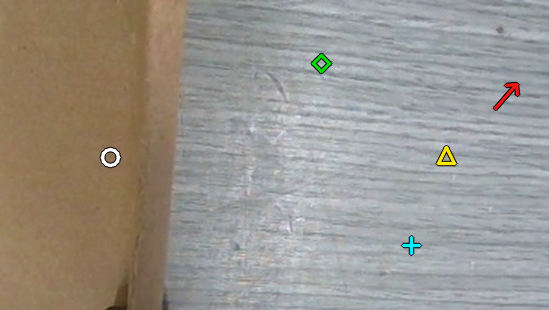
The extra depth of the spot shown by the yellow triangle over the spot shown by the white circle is 1.1 in.
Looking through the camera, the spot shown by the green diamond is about 5.9 in away.
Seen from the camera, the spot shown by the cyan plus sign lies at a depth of 6.5 in.
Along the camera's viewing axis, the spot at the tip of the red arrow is 6.4 in out.
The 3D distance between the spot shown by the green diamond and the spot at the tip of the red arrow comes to 1.8 in.
